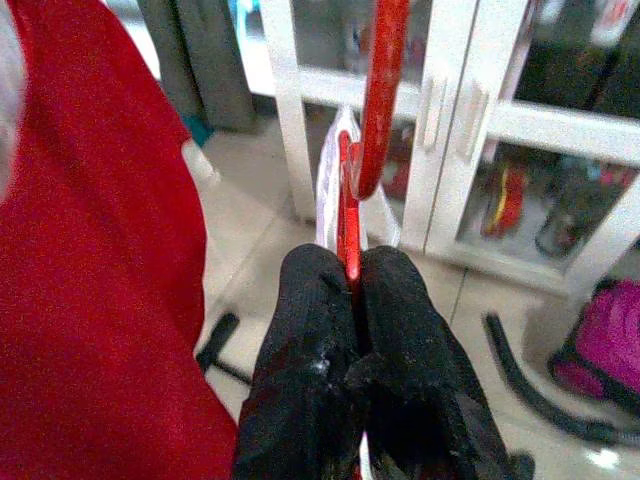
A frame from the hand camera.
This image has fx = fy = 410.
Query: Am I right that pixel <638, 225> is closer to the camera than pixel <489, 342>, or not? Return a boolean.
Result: true
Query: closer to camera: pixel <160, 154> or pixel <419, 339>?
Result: pixel <419, 339>
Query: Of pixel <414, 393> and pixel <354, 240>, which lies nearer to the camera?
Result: pixel <414, 393>
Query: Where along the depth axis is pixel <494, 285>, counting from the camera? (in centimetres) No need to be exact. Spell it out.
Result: one hundred centimetres
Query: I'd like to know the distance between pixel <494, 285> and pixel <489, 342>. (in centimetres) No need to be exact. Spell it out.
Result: fifteen centimetres
